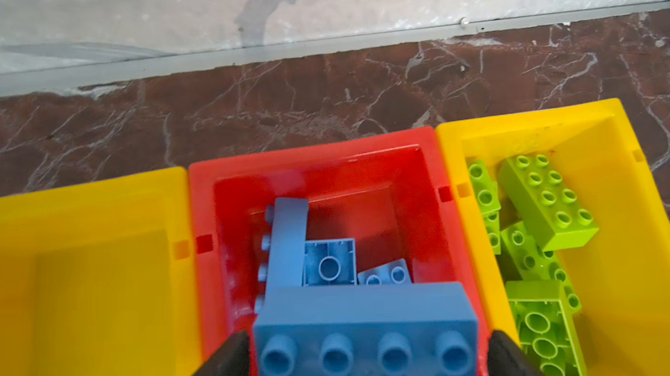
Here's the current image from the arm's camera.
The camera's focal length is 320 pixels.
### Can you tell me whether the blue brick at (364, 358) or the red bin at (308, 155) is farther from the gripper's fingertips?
the red bin

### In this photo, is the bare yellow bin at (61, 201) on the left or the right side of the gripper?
left

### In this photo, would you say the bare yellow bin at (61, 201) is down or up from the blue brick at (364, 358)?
up

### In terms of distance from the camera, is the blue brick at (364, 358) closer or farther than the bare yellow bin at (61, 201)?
closer

